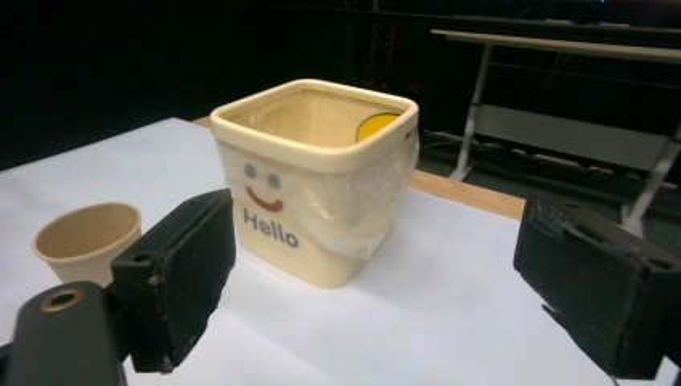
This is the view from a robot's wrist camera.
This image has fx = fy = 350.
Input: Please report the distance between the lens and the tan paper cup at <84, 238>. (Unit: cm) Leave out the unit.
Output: 29.6
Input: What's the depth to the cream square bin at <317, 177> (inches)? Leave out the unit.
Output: 10.4
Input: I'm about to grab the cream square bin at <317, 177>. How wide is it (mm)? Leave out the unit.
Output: 169
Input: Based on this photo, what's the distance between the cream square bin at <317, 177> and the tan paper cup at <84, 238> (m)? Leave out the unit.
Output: 0.210
